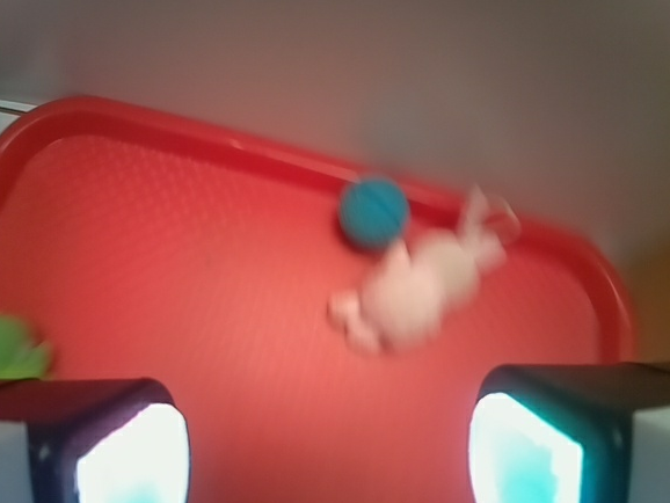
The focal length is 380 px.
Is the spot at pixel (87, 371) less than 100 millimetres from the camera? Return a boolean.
False
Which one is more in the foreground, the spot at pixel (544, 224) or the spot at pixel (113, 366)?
spot at pixel (113, 366)
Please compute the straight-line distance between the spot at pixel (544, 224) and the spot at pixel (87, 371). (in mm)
301
